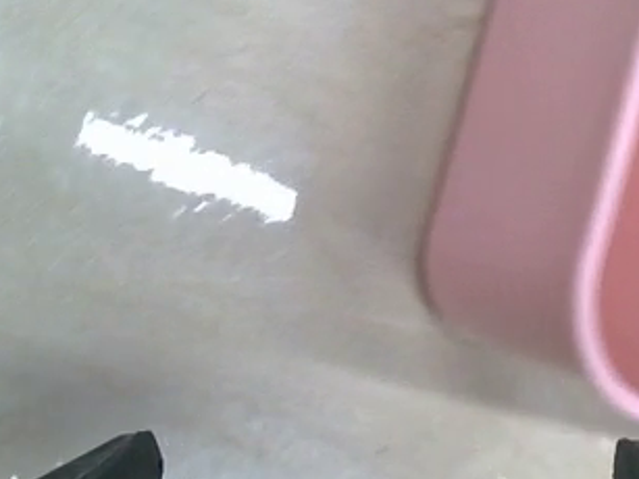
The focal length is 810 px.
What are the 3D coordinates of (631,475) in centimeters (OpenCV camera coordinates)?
(5.1, 3.8, 12.4)

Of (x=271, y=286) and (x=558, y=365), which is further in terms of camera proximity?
(x=271, y=286)

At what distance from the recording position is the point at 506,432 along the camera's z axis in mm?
253

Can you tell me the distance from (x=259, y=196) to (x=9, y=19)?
69mm

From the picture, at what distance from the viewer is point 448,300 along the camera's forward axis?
0.222m

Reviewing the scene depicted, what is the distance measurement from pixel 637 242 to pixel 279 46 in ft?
0.376

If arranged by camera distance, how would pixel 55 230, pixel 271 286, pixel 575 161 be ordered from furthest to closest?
pixel 271 286 > pixel 55 230 > pixel 575 161

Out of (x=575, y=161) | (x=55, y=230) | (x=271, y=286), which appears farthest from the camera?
(x=271, y=286)

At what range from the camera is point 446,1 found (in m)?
0.238

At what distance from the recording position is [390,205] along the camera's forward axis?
0.234 meters

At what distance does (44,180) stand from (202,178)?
3.7 cm

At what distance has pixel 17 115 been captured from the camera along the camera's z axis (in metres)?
0.197

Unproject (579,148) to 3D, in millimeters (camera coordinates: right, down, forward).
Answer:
(56, -20, 171)

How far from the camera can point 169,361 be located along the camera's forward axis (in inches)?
8.31

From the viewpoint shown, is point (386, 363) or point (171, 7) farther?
point (386, 363)

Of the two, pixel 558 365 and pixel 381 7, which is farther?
pixel 381 7

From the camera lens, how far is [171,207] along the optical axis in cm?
21.0

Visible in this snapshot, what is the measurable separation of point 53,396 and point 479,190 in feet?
0.384

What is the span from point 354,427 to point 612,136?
11.5cm

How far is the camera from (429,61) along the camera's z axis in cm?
23.7

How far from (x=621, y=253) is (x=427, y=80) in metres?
0.077

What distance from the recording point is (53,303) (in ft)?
0.658

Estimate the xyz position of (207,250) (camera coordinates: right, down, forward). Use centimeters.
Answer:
(-2.8, 0.3, 21.4)
